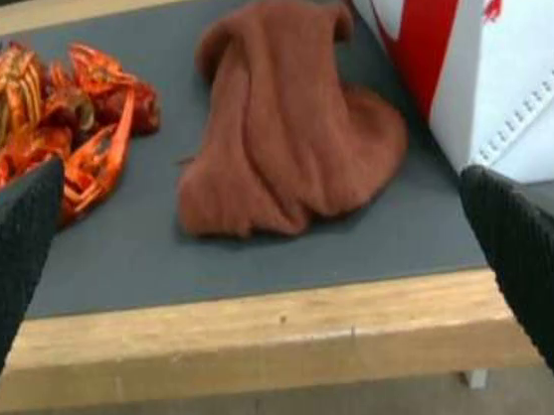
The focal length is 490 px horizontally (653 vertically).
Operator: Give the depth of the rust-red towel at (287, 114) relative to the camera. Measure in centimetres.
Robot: Somewhere near 24.8 centimetres.
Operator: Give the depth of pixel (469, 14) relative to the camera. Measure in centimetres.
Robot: About 22.7 centimetres from the camera.
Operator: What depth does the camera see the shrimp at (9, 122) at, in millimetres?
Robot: Close to 300 millimetres.
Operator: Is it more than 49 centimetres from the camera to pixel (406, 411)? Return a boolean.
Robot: true
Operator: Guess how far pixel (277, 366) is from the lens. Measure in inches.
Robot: Looks like 8.4 inches.
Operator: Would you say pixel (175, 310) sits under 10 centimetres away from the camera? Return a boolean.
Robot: false
